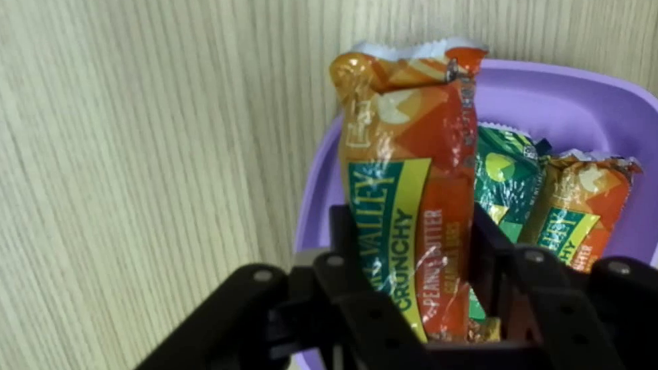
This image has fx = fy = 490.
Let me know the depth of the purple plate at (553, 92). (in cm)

23.3

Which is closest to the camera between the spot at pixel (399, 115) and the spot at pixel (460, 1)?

spot at pixel (399, 115)

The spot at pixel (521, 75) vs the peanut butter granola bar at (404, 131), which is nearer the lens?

peanut butter granola bar at (404, 131)

